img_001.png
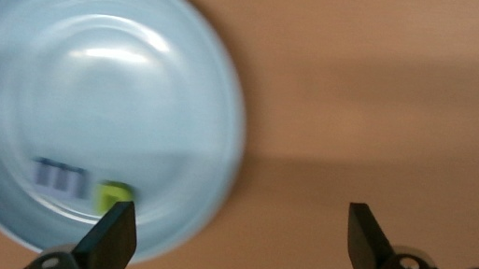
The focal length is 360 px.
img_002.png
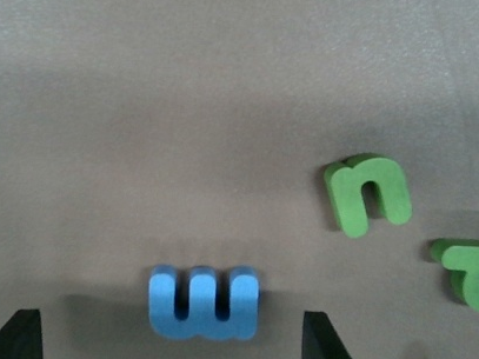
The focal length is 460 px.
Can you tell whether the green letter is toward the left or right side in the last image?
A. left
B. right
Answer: B. right
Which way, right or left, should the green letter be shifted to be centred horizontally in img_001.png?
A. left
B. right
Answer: B. right
